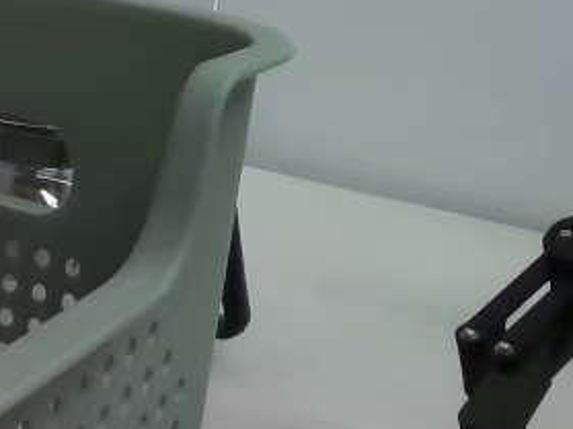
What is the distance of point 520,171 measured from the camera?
877 millimetres

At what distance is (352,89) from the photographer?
901 millimetres

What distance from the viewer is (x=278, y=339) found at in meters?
0.621

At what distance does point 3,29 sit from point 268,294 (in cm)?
35.9

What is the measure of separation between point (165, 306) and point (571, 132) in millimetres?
647

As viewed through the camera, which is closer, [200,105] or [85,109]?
[200,105]

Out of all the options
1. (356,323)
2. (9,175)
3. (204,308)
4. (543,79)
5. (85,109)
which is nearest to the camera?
(204,308)

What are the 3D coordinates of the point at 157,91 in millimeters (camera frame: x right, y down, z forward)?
(-33, -32, 319)

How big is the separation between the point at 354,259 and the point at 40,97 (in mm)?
432

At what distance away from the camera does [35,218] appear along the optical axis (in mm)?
349

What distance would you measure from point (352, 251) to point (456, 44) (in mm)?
190

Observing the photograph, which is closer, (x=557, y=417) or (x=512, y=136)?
(x=557, y=417)

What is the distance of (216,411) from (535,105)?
0.413m

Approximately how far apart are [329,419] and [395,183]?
1.259 feet

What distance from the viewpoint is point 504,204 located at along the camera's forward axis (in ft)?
2.912

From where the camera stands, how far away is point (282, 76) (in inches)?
36.06

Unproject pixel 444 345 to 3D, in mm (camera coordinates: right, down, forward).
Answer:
(80, 66, 642)

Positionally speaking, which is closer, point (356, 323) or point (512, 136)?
point (356, 323)

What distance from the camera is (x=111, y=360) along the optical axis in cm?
23.4

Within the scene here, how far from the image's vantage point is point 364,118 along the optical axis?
904 millimetres

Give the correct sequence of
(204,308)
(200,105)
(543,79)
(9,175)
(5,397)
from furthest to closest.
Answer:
1. (543,79)
2. (9,175)
3. (204,308)
4. (200,105)
5. (5,397)

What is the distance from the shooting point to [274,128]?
0.929 m

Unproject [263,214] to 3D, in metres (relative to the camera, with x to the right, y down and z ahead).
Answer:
(-0.015, 0.000, 0.814)
